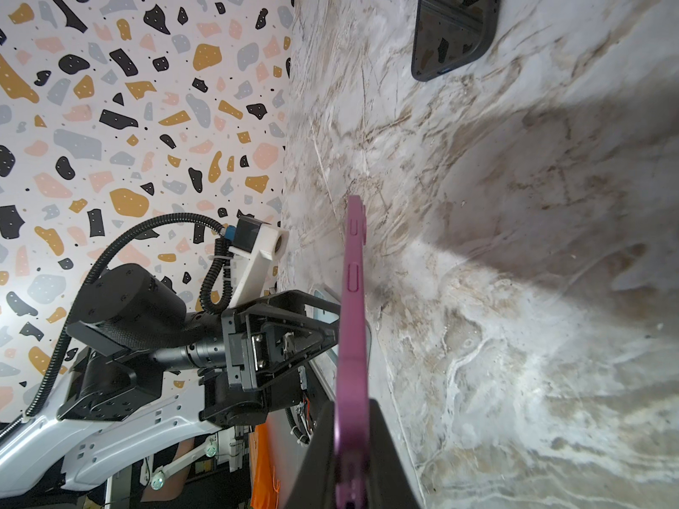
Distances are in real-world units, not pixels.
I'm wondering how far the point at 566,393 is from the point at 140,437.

About 485 mm

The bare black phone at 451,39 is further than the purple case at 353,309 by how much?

About 106 mm

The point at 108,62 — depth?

About 543 mm

